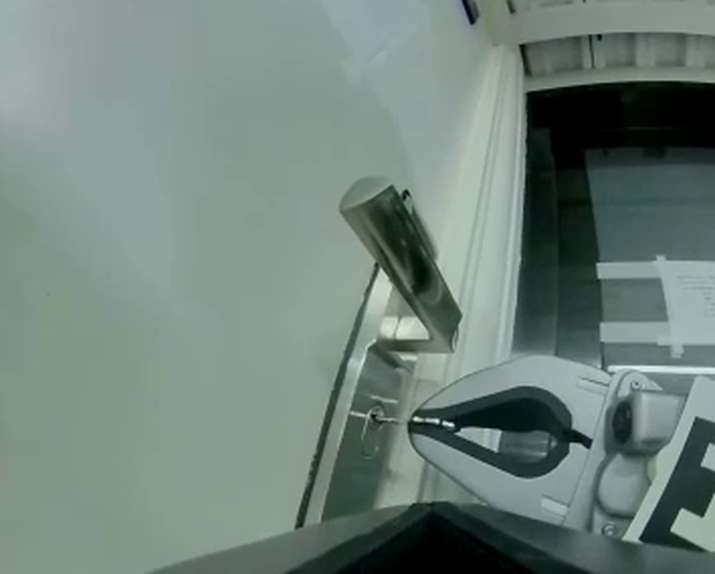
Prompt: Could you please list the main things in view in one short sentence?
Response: A door with a metal handle and a lock plate, a key, a gripper, a dark glass pane and a taped-up sheet of paper are in view.

Prompt: Could you estimate how far the surface at 202,302 is from the camera (millimetres)? Leave out the unit.
Response: 131

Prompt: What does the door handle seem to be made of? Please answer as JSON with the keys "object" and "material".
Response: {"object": "door handle", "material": "metal"}

Prompt: is the keyhole at 368,421 further away than 500 millimeters from cam
Response: no

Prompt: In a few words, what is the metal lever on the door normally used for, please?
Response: Opening and closing the door.

Prompt: Pick the nearer of the surface at 417,415 and the surface at 528,227.
Response: surface at 417,415

